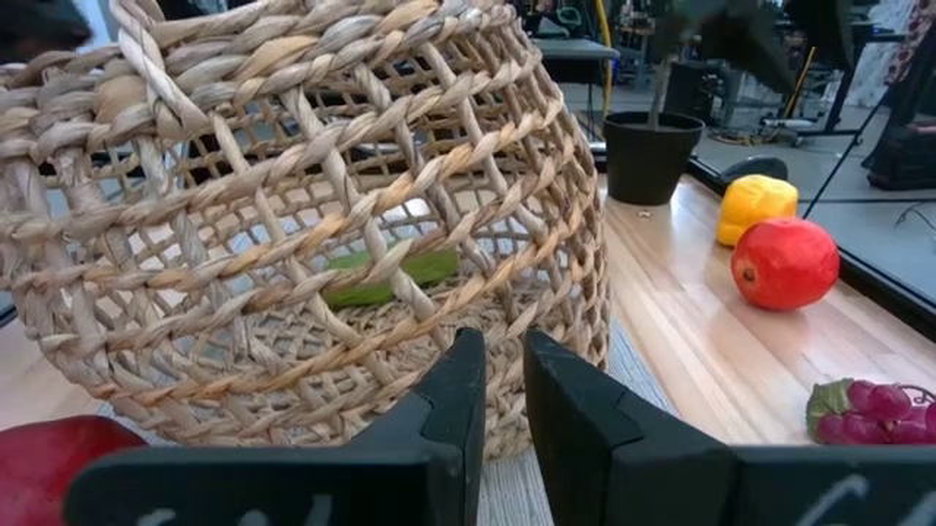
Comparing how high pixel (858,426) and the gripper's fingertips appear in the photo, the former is lower.
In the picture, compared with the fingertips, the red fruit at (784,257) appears higher.
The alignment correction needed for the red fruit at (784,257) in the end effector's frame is 237 mm to the right and 68 mm down.
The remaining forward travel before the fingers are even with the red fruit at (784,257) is 247 mm.
